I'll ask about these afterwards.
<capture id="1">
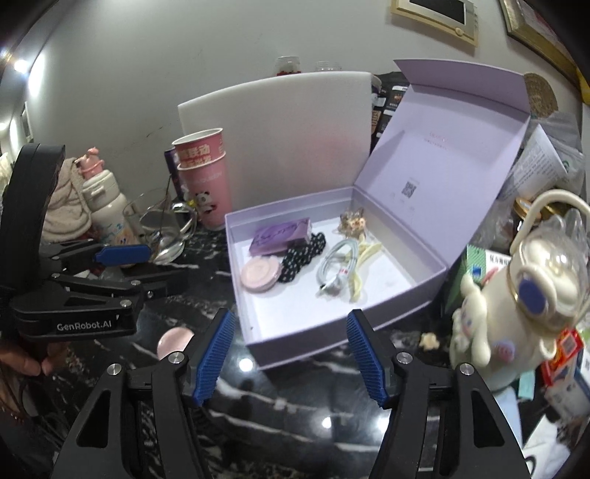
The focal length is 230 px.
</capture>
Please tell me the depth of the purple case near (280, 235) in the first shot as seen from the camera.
around 0.322 m
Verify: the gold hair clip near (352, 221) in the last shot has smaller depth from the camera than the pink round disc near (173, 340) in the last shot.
no
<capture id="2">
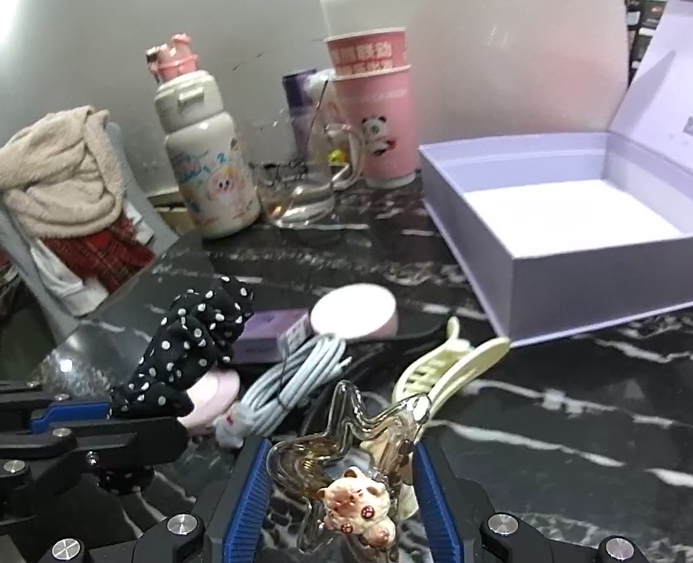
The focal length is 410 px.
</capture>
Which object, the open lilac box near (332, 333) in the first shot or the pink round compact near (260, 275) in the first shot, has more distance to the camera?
the pink round compact
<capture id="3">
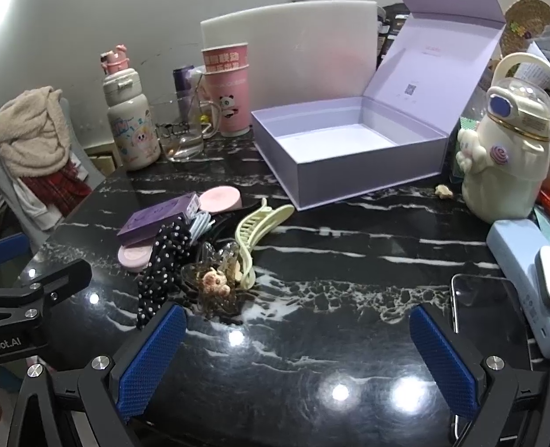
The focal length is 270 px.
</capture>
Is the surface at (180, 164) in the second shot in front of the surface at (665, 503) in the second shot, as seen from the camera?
no
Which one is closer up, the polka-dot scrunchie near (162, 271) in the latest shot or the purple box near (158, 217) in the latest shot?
the polka-dot scrunchie
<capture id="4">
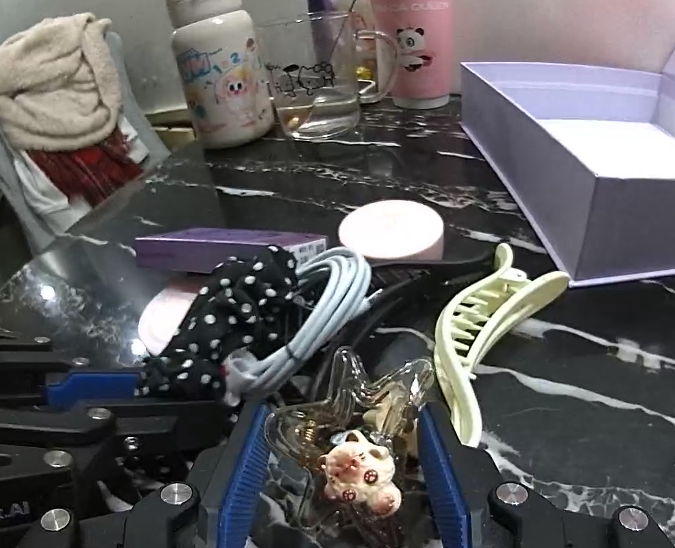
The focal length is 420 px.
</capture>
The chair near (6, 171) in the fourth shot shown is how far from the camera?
around 0.658 m
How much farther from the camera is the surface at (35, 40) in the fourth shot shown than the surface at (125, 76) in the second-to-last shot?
0.277 m
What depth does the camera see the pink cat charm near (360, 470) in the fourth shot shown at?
around 0.096 m
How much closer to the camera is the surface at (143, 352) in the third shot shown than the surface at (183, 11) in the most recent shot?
0.222 m
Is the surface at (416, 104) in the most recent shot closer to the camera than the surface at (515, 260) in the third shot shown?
no
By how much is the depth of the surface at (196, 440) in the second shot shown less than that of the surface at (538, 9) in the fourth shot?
0.118 m
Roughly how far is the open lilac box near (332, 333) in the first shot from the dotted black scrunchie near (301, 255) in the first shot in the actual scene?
around 0.122 m
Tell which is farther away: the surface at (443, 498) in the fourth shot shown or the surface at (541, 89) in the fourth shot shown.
the surface at (541, 89) in the fourth shot shown
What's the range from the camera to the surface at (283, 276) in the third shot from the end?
around 0.327 m
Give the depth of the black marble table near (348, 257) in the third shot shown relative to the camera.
around 0.240 m
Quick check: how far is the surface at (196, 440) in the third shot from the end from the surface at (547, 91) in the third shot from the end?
around 0.448 m
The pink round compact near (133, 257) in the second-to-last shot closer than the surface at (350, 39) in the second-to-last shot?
yes
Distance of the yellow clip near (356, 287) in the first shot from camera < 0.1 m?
no
